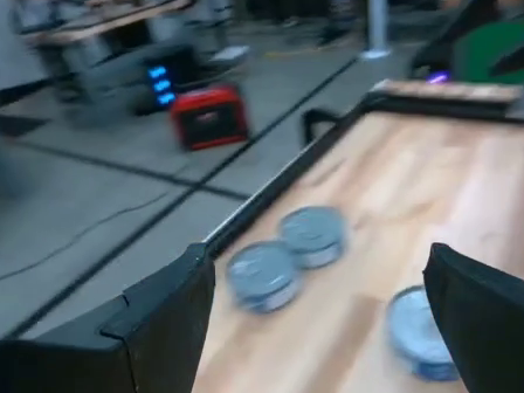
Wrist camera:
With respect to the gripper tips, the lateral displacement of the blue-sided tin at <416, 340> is 111 mm to the right.
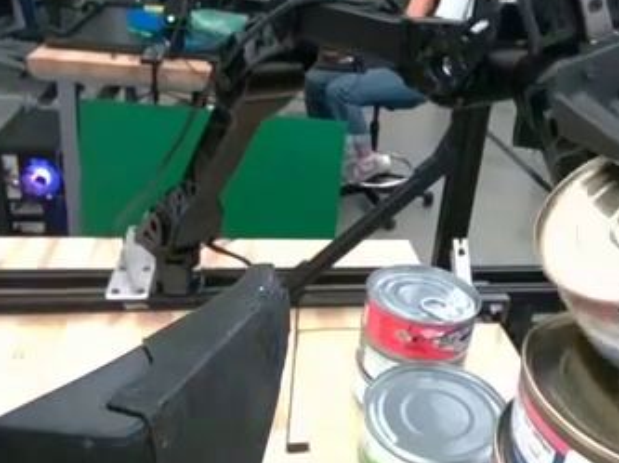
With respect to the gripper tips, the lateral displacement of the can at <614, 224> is 63 mm to the right.
